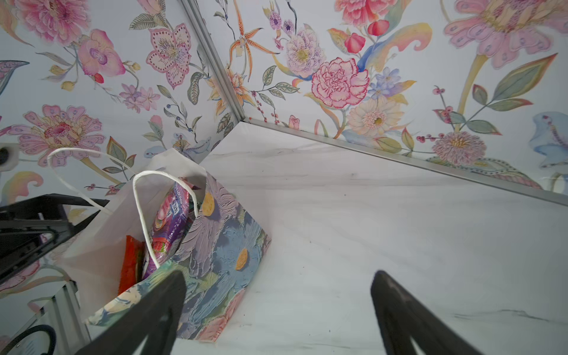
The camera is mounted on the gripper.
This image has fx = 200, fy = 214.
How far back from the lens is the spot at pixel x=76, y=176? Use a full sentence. Measured from the camera, the spot at pixel x=76, y=176 is 52.3 cm away.
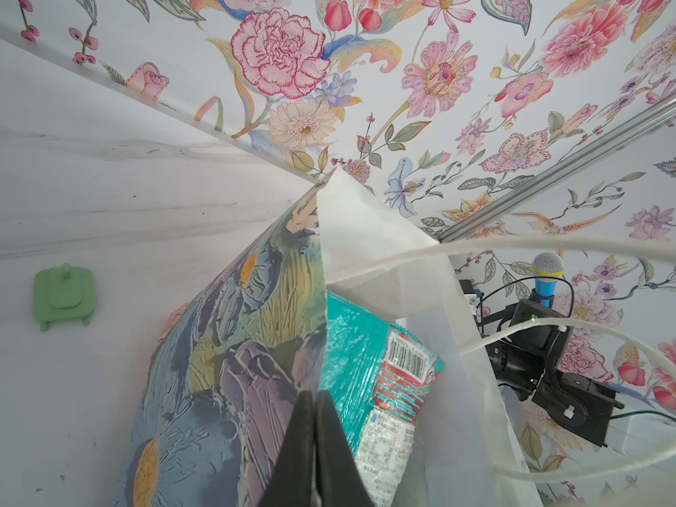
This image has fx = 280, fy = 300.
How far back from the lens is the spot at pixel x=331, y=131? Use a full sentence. Measured from the camera, the spot at pixel x=331, y=131 is 59.8 cm away.
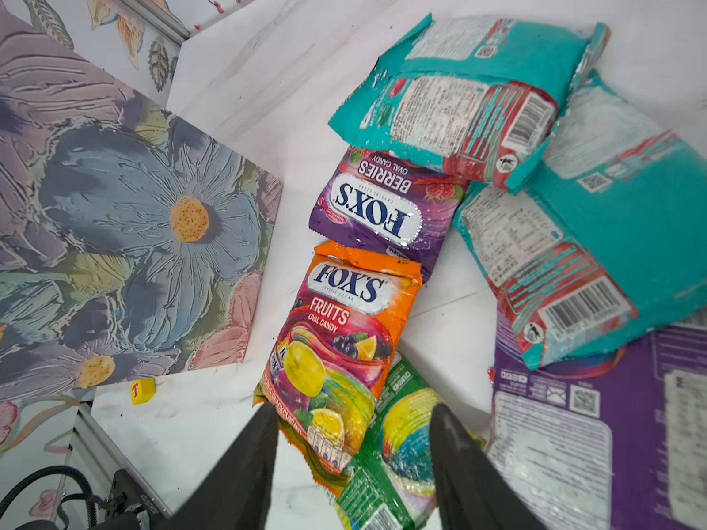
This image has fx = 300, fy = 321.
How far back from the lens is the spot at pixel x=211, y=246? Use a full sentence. Measured from the camera, the spot at pixel x=211, y=246 is 26.1 cm away.
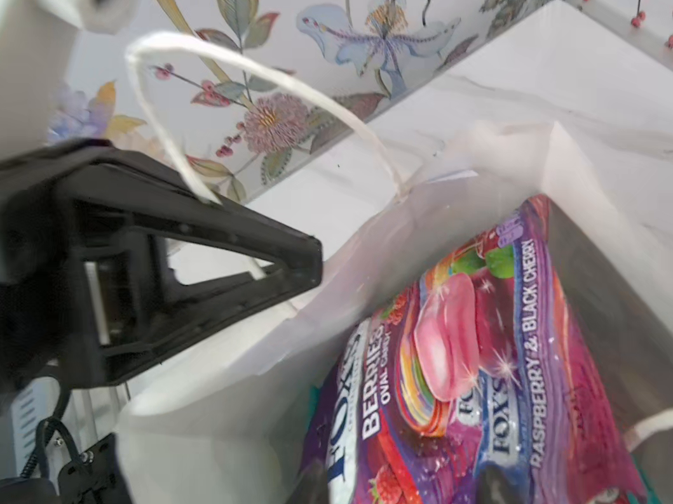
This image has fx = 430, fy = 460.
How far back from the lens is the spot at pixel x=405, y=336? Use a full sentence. Measured from the camera, the spot at pixel x=405, y=336 is 19.5 cm away.
